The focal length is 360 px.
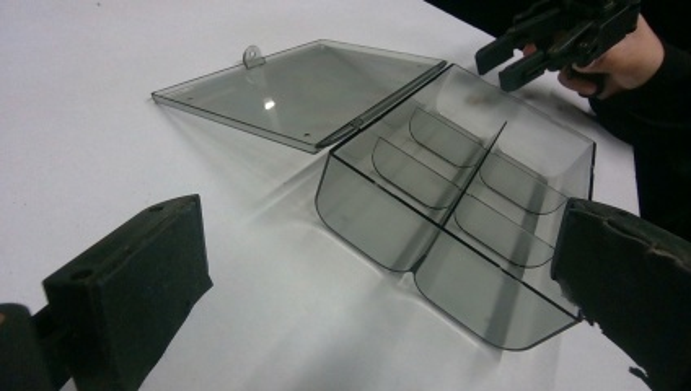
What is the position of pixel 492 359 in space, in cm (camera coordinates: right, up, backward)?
(6.9, -7.6, -16.4)

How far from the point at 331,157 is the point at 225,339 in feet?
0.28

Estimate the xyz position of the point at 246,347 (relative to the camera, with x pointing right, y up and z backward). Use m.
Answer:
(-0.038, -0.059, -0.136)

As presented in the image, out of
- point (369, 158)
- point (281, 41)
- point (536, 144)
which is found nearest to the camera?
point (369, 158)

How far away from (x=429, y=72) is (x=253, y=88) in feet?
0.42

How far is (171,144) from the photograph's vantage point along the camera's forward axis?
19.7 cm

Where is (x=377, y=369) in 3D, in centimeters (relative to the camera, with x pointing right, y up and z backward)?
(1.3, -7.1, -14.5)

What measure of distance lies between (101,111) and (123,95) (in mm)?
20

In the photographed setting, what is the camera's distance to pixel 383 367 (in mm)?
146

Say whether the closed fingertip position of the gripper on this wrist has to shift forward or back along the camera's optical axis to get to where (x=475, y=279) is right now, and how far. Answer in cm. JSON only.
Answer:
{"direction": "forward", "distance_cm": 3.8}

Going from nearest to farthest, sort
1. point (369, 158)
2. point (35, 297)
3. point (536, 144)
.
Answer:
point (35, 297) → point (369, 158) → point (536, 144)

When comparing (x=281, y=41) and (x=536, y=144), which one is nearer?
(x=536, y=144)

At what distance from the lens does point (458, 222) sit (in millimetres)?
219

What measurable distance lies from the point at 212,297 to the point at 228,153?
90 mm

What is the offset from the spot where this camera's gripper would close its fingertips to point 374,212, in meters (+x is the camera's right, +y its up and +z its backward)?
(0.003, -0.006, -0.052)

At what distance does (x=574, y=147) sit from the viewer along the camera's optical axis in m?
0.27

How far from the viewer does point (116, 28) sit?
0.850 feet

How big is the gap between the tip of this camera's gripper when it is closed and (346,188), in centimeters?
5.4

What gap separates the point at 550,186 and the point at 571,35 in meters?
0.14

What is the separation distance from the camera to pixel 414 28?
0.46 meters

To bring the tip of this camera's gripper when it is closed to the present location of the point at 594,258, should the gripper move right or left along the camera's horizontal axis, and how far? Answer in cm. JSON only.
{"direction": "right", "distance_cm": 3.8}

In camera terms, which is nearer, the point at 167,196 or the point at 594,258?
the point at 594,258

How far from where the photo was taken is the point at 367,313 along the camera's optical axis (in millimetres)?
161

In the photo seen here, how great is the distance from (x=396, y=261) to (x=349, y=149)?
0.199 feet

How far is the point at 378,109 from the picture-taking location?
199 mm

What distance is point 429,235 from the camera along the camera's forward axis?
15.2 cm

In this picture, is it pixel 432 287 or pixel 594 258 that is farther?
pixel 432 287
